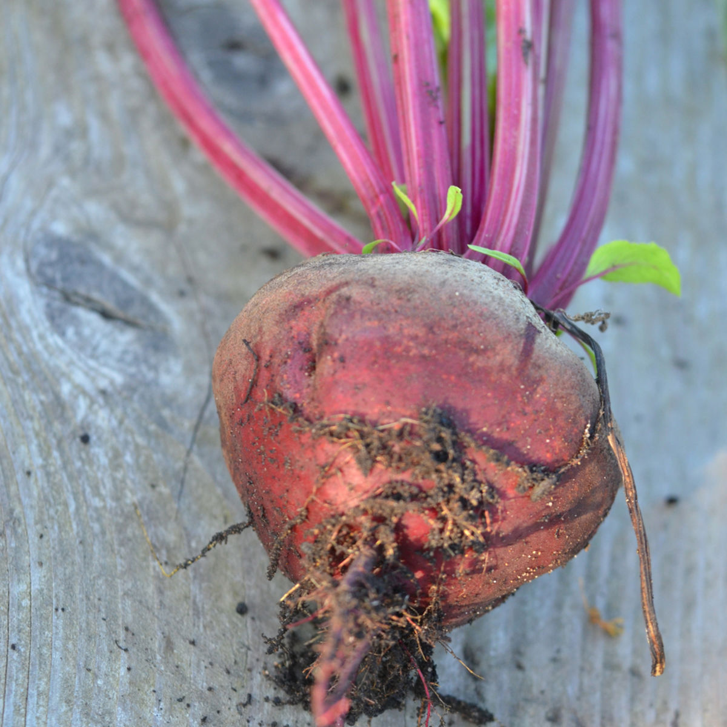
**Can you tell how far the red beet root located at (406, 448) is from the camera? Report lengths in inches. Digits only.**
7.5

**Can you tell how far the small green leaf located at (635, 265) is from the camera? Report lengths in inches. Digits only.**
9.1

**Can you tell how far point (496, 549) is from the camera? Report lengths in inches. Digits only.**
7.9

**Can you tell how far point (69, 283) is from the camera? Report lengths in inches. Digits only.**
10.4

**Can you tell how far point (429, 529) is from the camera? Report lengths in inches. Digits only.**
7.7

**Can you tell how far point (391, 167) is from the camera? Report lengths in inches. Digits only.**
10.2

